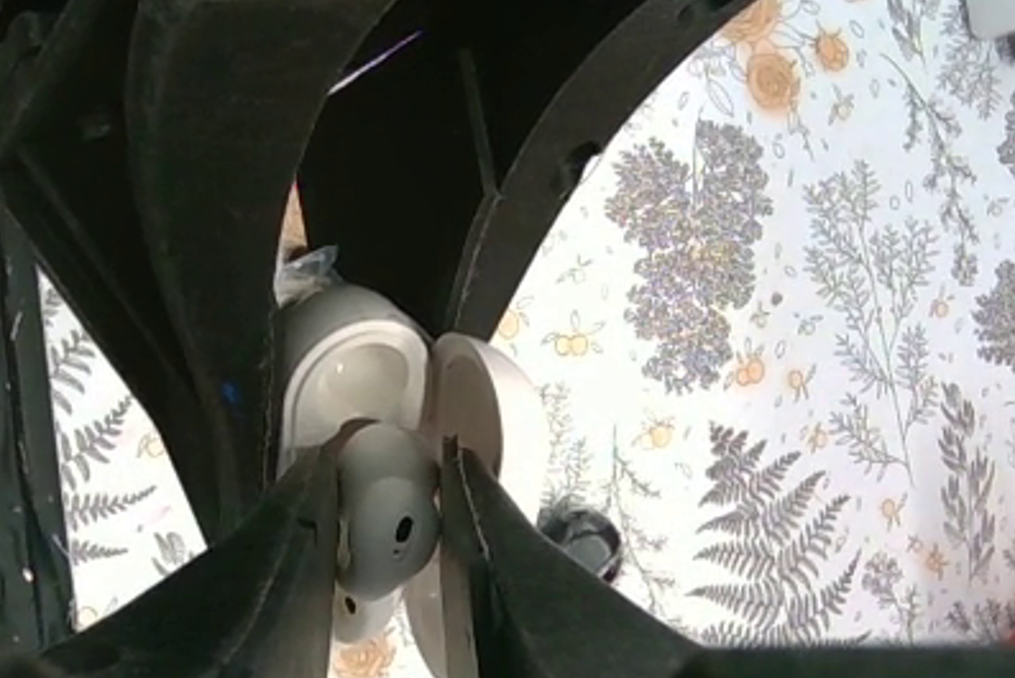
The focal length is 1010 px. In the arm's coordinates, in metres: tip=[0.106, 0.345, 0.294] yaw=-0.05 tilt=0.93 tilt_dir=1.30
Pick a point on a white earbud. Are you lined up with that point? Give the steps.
White earbud: at (387, 466)
Spot straight below the gripper: (387, 468)
Gap right in the picture ~ -0.003 m
Gap up in the picture ~ 0.002 m
Picture right, in the arm's axes = (cos(yaw), sin(yaw)) = (cos(-0.05), sin(-0.05)) = (0.999, -0.050)
Picture up, in the arm's axes = (-sin(yaw), cos(yaw)) = (0.050, 0.999)
Move = gap right * picture right + gap up * picture up = -0.003 * (0.999, -0.050) + 0.002 * (0.050, 0.999) = (-0.003, 0.002) m
Goal = tip + move = (0.106, 0.345) + (-0.003, 0.002) = (0.103, 0.347) m
Distance to move = sqrt((-0.003)**2 + 0.002**2) = 0.004 m
Lined up (within 0.02 m)? 0.004 < 0.02, so yes
